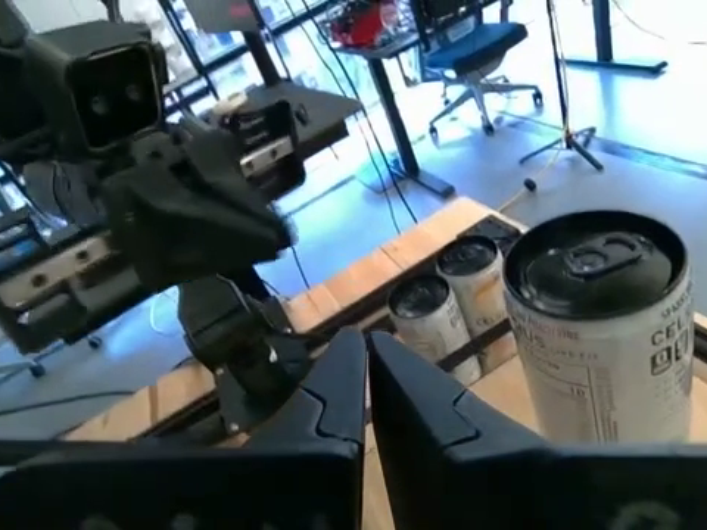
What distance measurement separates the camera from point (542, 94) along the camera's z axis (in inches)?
111.52

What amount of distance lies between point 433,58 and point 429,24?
0.70 m

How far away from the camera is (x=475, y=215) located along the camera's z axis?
0.73 meters

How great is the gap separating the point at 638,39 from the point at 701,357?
3290 millimetres

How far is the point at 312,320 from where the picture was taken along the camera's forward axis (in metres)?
0.68

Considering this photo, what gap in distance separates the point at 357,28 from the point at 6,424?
8.701ft

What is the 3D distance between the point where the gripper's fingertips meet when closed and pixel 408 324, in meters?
0.29

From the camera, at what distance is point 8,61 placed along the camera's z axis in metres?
0.23

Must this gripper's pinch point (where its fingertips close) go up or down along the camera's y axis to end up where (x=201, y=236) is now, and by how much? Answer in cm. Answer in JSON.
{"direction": "up", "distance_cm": 3.1}

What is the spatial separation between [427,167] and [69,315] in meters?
2.69

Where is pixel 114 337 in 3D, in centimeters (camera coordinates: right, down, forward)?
(-131.3, 40.0, 255.3)

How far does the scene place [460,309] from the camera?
419 mm

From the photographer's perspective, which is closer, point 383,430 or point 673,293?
point 383,430

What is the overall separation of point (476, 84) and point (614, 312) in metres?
2.96

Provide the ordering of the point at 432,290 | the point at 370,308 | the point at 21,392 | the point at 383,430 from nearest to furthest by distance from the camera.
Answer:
the point at 383,430
the point at 432,290
the point at 370,308
the point at 21,392

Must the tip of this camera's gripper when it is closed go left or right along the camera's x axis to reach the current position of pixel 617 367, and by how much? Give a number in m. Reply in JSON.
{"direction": "right", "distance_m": 0.075}

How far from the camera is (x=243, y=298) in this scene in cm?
52.3

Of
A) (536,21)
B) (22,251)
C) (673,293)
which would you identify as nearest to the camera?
(673,293)

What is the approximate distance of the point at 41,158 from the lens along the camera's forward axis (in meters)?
0.25

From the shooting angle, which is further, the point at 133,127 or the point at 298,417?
the point at 133,127

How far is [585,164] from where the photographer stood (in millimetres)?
2230

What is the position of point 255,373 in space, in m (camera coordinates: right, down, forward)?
(-0.114, 0.125, 0.549)

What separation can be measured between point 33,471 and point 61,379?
2885 millimetres

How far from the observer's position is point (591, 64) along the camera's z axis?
3.03 m

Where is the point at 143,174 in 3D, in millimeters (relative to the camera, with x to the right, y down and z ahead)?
(-91, -39, 203)

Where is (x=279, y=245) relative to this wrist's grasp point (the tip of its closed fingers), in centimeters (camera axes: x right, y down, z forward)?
(-3.5, -2.6, 7.7)

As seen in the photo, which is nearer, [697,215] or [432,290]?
[432,290]
